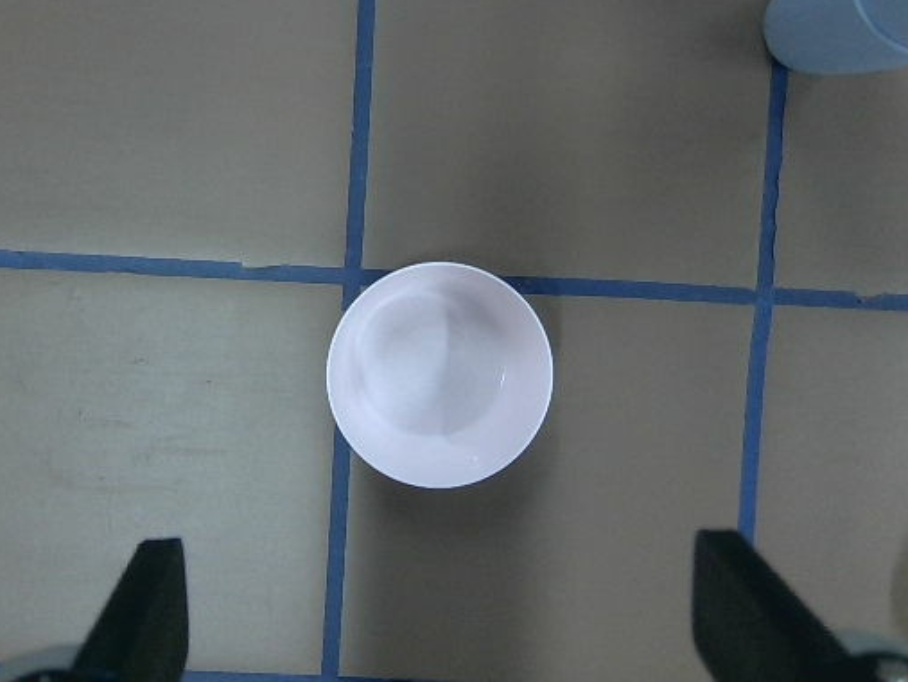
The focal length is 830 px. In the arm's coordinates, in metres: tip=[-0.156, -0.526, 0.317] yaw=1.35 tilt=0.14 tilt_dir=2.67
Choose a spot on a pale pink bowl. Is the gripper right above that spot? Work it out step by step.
Pale pink bowl: pixel (440, 375)
Going straight down, the gripper lands at: (377, 366)
Offset right in the image ≈ 0.036 m
Offset up in the image ≈ -0.006 m
Image right, in the arm's axes = (cos(yaw), sin(yaw)) = (cos(1.35), sin(1.35)) = (0.219, 0.976)
Image up, in the arm's axes = (-sin(yaw), cos(yaw)) = (-0.976, 0.219)
Move = offset right * image right + offset up * image up = 0.036 * (0.219, 0.976) + (-0.006) * (-0.976, 0.219) = (0.014, 0.034) m
New position = tip + move = (-0.156, -0.526) + (0.014, 0.034) = (-0.142, -0.492) m
Distance to move = sqrt(0.014^2 + 0.034^2) = 0.037 m
Lined up (within 0.02 m)? 0.037 >= 0.02, so no
